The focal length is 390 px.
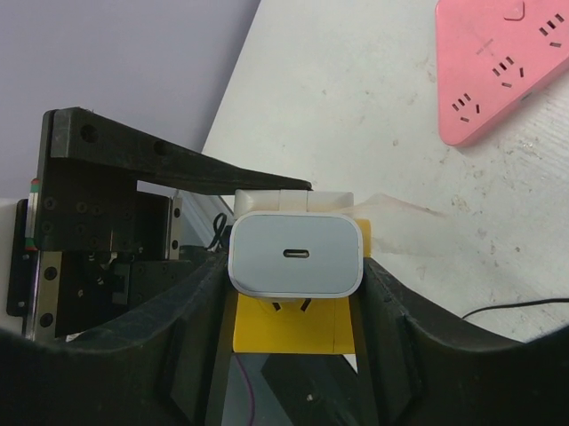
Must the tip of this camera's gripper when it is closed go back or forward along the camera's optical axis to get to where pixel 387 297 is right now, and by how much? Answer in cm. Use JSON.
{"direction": "back", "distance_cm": 5.6}

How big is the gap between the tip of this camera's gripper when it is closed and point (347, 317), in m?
0.037

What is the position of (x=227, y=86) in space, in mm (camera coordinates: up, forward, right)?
(235, 720, -105)

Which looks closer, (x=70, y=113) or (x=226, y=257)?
(x=226, y=257)

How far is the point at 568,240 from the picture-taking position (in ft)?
0.970

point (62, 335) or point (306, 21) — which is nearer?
point (62, 335)

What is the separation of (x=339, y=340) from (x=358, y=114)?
0.352 m

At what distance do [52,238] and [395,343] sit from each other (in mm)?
151

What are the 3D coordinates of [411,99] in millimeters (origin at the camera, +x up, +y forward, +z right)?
(122, 409, 137)

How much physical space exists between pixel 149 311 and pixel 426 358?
60 millimetres

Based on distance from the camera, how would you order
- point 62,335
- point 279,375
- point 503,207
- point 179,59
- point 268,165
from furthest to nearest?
point 179,59
point 268,165
point 279,375
point 503,207
point 62,335

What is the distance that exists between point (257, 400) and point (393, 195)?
0.367m

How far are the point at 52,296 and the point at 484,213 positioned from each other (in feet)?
1.104

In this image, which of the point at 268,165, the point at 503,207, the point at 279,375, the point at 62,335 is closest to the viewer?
the point at 62,335

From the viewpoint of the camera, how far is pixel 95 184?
0.605ft

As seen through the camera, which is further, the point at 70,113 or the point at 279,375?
the point at 279,375

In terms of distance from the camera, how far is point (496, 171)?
0.340 metres

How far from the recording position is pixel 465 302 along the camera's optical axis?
0.355 metres

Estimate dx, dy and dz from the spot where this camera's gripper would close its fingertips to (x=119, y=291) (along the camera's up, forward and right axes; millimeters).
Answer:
(-24, 58, -91)

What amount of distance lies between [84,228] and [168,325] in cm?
12.4

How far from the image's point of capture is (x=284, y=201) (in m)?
0.198

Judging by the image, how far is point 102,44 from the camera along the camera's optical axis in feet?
1.884

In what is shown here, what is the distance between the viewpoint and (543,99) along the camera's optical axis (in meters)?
0.314

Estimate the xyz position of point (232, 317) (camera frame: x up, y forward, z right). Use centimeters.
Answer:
(-3.5, 13.2, -1.8)

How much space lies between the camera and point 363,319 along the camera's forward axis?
115 mm

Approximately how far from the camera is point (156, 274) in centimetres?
21.6

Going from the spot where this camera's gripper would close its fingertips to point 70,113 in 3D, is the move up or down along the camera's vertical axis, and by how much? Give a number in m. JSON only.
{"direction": "up", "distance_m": 0.059}
